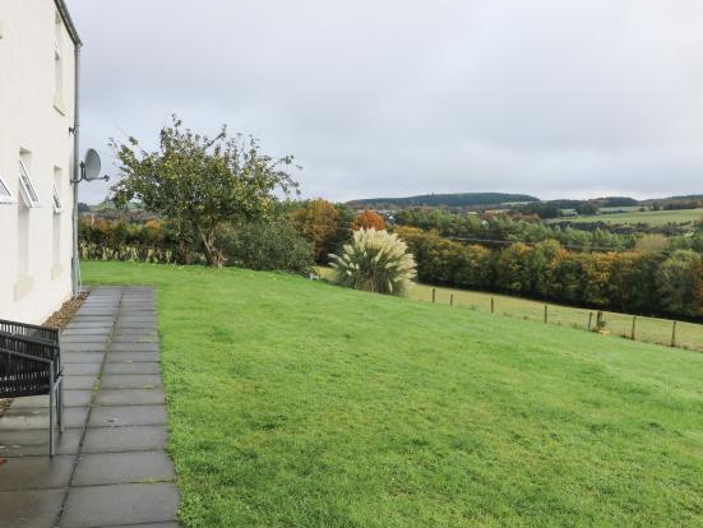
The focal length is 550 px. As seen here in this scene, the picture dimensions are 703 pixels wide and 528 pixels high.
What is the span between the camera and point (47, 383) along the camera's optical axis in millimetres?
3562

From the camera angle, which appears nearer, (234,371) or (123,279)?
(234,371)

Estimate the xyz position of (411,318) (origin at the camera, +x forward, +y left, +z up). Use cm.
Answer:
(986, -108, -97)

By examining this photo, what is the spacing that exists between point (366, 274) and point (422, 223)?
4051 centimetres

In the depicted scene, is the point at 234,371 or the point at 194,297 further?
the point at 194,297

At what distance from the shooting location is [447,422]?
14.0 feet

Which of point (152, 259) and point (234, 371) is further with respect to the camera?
point (152, 259)

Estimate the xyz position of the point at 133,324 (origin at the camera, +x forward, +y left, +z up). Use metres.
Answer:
(7.67, 2.98, -0.82)

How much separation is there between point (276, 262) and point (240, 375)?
49.0ft

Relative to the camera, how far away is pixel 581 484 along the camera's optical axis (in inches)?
130

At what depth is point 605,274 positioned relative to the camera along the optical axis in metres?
44.4

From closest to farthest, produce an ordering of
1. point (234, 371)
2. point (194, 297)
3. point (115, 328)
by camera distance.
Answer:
point (234, 371)
point (115, 328)
point (194, 297)

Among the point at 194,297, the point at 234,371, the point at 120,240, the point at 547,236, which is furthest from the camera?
the point at 547,236

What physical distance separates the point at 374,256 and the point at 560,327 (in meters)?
5.57

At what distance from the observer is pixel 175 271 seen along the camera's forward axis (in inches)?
614

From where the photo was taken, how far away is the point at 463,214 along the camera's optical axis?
193ft

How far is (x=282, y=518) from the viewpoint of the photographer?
9.03 feet

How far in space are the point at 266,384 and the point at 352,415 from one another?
1.07m

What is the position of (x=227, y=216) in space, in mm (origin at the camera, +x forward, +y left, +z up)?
(17777, 3976, 1555)

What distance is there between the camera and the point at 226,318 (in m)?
8.33

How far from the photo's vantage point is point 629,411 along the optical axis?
4.97 meters

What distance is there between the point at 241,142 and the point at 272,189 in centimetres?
187

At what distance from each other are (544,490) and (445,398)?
1.77 m
